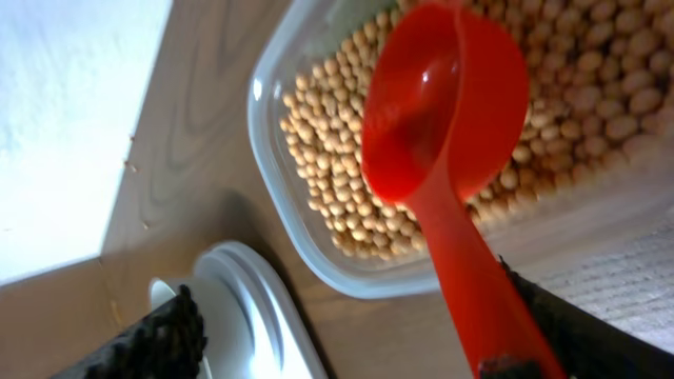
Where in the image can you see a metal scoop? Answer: metal scoop not found
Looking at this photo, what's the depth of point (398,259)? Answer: 14.0 centimetres
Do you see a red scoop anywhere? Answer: yes
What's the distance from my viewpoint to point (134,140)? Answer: 52.6 centimetres
